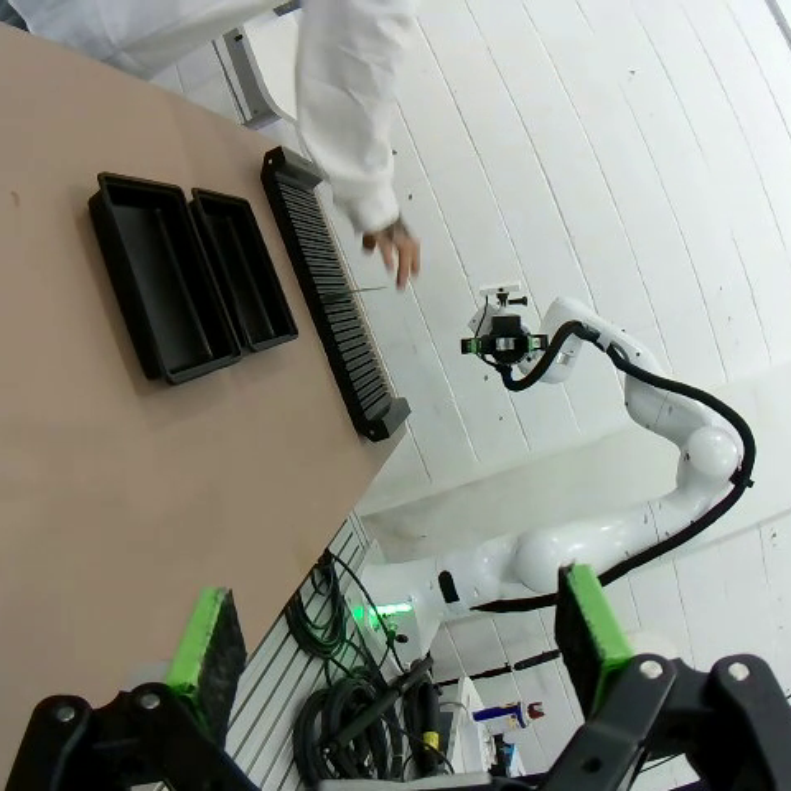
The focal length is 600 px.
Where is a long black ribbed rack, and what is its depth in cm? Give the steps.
Location: (378, 411)
Endpoints: (277, 148), (388, 435)
Span in the image = sqrt((388 - 277)^2 + (435 - 148)^2) = 308 px
Physical span ≈ 47.2 cm
Depth = focal length * physical span / span in the image = 600 * 47.2 / 308 = 91.9 cm
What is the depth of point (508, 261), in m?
2.01
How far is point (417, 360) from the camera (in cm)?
211.3
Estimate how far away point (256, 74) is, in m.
1.06
